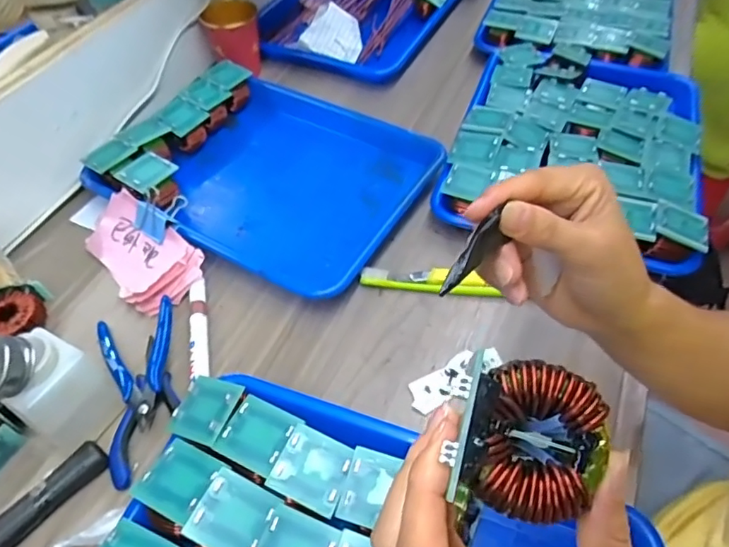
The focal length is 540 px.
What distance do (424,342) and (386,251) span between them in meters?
0.11

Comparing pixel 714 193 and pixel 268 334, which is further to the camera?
pixel 714 193

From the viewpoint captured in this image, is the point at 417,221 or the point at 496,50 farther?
the point at 496,50

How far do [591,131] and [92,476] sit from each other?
1.851ft

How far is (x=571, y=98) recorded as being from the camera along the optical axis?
0.61m

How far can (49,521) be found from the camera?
376 mm

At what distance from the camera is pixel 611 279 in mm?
253

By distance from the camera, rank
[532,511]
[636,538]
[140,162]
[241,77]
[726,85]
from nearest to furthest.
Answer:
[532,511] < [636,538] < [140,162] < [241,77] < [726,85]

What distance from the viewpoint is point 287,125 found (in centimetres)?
66.5

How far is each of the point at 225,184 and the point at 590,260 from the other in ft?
1.49

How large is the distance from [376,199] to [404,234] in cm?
5.3

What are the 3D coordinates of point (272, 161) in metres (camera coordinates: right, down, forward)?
(-0.107, -0.130, 0.626)

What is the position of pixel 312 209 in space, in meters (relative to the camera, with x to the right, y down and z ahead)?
(-0.055, -0.068, 0.571)

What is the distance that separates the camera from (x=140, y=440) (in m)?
0.41

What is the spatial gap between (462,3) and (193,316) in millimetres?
643

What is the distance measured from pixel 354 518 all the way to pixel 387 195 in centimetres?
33.7

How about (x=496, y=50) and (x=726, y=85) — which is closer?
(x=496, y=50)

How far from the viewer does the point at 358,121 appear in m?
0.64

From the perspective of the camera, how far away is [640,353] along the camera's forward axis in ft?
1.03

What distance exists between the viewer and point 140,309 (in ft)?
1.58

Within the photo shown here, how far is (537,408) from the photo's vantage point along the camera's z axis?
16.4 cm

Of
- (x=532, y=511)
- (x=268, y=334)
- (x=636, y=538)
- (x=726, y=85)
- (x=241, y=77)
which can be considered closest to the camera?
(x=532, y=511)

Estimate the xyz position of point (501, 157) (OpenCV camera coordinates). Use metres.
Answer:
(0.138, -0.117, 0.541)
